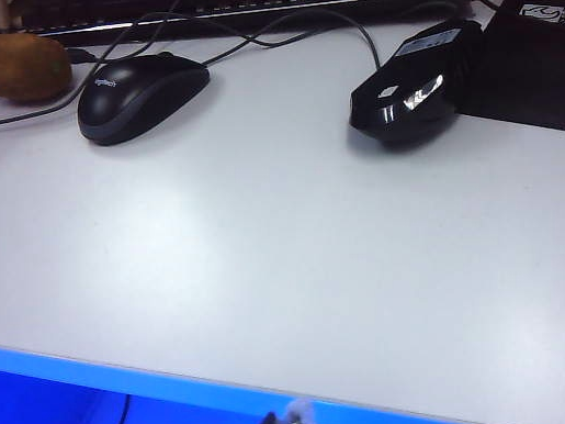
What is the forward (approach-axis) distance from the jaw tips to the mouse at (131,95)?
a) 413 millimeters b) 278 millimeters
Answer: b
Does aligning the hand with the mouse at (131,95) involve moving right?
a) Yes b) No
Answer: b
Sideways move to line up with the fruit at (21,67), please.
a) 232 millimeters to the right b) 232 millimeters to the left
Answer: b
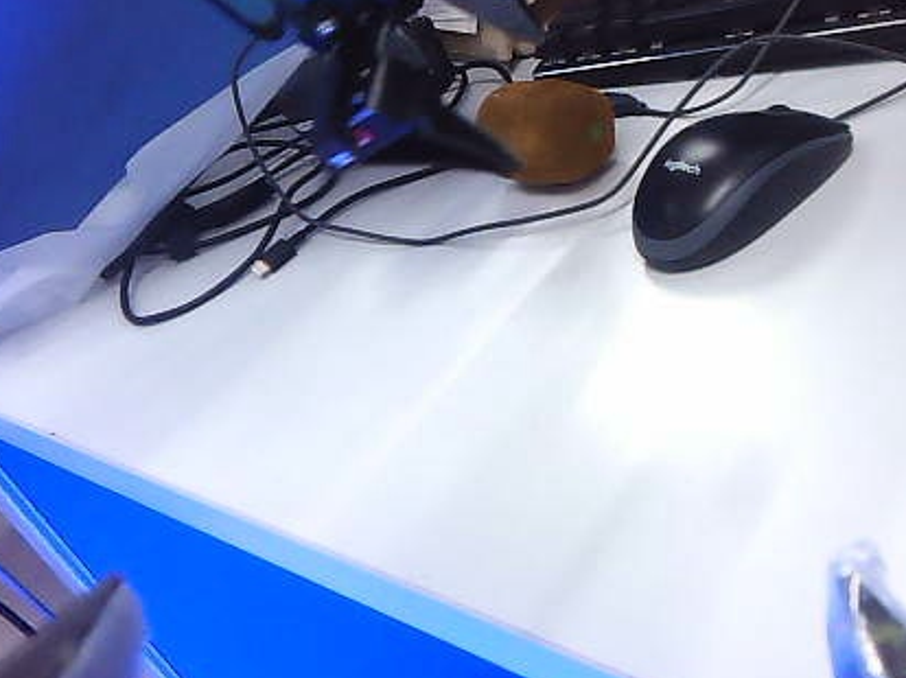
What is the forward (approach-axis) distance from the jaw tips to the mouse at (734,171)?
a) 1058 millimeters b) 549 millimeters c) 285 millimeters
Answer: c
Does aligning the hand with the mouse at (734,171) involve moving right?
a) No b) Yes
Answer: b
